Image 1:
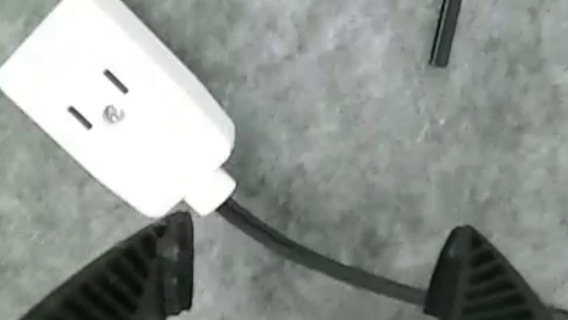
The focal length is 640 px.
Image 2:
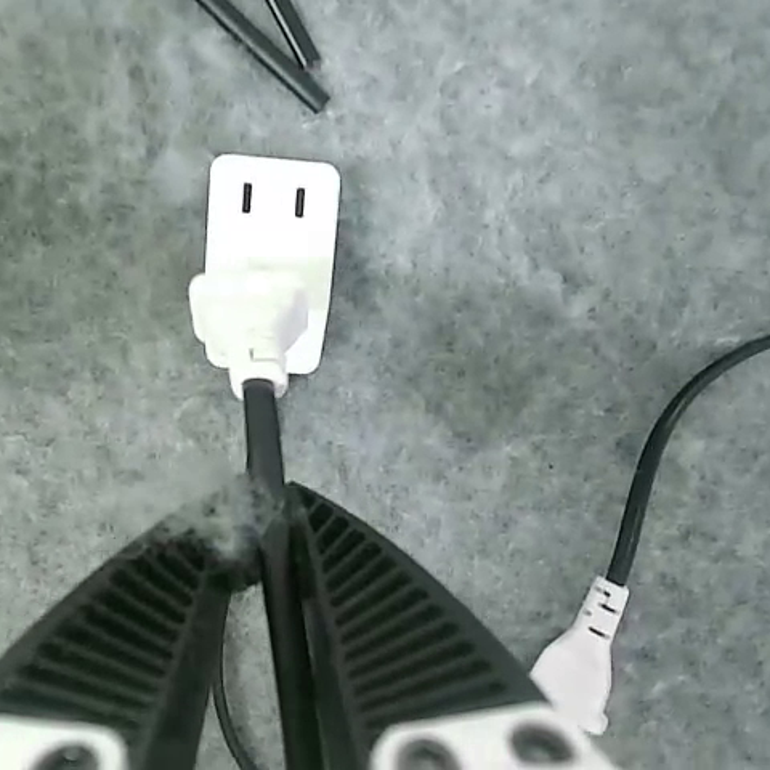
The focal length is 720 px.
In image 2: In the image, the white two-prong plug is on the left.
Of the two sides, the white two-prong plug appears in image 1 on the left.
